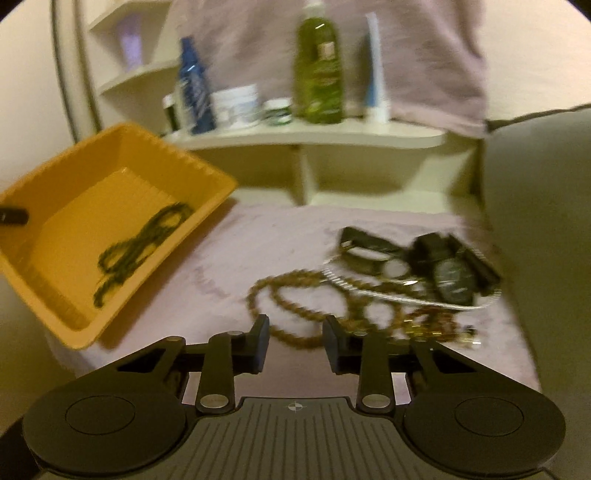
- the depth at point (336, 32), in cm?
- It's 23.4 cm away.
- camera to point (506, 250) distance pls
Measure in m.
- I'd estimate 0.204 m.
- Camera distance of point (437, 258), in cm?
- Its depth is about 20.4 cm.
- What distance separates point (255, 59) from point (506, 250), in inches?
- I get 14.8 in.
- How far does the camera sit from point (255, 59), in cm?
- 30.2 cm from the camera.
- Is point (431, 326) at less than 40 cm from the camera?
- yes
